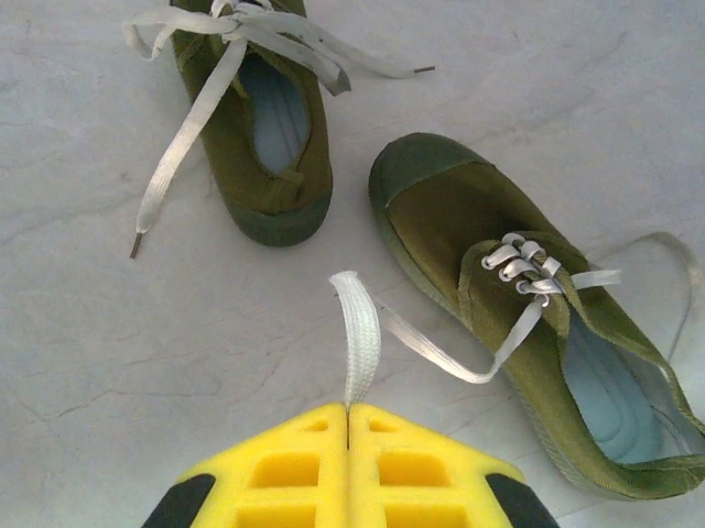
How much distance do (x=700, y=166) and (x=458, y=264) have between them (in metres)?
0.285

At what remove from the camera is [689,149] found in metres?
0.384

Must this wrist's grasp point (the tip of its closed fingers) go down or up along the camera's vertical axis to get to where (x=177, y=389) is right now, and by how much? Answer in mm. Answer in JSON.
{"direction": "down", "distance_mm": 38}

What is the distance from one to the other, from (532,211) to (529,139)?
10.4 cm

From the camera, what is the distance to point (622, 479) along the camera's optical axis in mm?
224

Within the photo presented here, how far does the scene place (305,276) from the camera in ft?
0.947

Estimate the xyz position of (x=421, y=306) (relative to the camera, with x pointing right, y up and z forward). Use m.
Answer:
(0.051, -0.028, 0.293)

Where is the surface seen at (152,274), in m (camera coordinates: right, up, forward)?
(-0.123, -0.006, 0.274)

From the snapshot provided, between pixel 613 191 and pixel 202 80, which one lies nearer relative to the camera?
pixel 202 80

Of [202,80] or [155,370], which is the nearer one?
[155,370]

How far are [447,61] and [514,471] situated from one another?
381 millimetres

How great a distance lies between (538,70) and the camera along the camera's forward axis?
389mm

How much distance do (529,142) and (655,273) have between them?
14.2 centimetres

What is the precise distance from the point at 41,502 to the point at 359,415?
23.5 centimetres

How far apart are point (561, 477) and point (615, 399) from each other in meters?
0.067

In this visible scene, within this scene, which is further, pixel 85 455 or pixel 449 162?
pixel 449 162

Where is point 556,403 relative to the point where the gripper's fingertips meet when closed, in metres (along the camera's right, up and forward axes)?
(0.114, -0.040, 0.140)

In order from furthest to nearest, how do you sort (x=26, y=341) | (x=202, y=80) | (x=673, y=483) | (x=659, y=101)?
(x=659, y=101) → (x=202, y=80) → (x=26, y=341) → (x=673, y=483)

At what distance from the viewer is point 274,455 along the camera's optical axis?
71 millimetres

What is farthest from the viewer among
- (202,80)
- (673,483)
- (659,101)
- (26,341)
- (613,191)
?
(659,101)

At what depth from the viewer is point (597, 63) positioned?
0.405 m

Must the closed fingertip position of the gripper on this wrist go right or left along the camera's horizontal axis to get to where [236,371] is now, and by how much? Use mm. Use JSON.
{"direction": "left", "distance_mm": 67}

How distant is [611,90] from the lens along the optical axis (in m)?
0.394

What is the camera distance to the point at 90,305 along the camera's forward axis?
262 mm

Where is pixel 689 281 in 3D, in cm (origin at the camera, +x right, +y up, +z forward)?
(26.7, -1.2, 33.4)

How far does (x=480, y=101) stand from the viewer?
365 millimetres

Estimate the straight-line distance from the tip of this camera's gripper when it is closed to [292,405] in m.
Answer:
0.177
